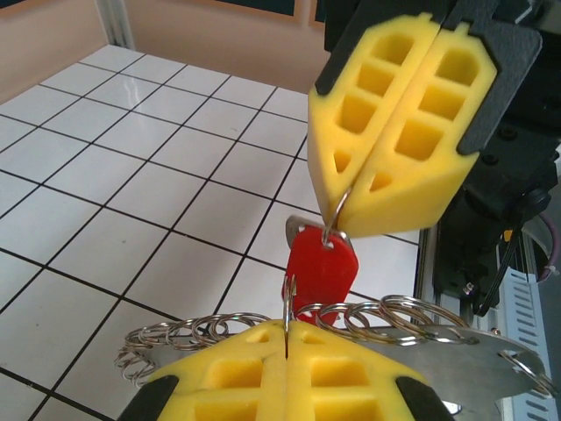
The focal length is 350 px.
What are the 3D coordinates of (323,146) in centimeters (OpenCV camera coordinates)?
(1.3, -1.9, 9.9)

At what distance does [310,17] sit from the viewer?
2.105ft

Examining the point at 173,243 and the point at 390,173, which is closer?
the point at 390,173

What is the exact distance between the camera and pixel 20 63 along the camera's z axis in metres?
0.62

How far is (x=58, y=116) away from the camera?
1.869 ft

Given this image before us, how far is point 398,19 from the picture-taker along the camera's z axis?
0.10 metres

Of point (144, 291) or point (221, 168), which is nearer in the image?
point (144, 291)

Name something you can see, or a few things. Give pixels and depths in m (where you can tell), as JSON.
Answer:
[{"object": "red-headed key", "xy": [322, 269], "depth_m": 0.106}, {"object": "flat silvery metal strip", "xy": [478, 367]}, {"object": "keyring", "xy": [288, 298]}]

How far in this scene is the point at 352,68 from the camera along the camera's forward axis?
103 mm

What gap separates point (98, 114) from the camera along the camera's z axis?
58.2 centimetres

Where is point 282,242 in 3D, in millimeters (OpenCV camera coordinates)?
(5, 37, 432)

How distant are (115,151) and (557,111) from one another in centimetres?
53.2

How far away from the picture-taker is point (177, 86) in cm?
65.9

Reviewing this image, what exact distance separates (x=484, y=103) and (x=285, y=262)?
336mm

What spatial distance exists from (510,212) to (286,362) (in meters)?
0.37

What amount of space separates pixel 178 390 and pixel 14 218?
18.85 inches

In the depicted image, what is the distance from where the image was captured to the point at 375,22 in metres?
0.11

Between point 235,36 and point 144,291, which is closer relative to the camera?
point 144,291
